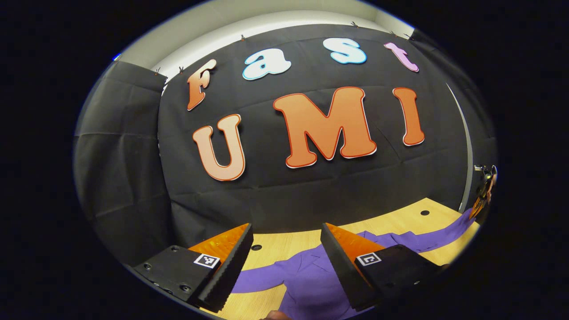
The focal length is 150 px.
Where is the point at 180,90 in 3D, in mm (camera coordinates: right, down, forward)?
(-676, -548, 617)

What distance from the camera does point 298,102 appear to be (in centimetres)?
51.8

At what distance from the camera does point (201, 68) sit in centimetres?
58.3

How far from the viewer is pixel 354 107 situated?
1.547 feet

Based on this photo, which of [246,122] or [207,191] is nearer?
[246,122]

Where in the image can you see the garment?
(310, 284)

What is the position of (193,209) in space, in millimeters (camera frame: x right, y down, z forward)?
(-571, 324, 721)

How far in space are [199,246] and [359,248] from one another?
130 mm

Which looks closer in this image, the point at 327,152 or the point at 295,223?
the point at 327,152

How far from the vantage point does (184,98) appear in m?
0.62

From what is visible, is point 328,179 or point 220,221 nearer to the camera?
point 328,179

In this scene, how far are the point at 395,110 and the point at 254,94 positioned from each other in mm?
630

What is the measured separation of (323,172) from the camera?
22.55 inches

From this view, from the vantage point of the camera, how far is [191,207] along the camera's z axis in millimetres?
719

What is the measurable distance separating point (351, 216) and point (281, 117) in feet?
2.07

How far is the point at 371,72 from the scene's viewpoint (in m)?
0.41

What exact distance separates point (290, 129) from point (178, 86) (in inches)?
33.96

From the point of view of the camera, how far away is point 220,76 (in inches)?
22.96
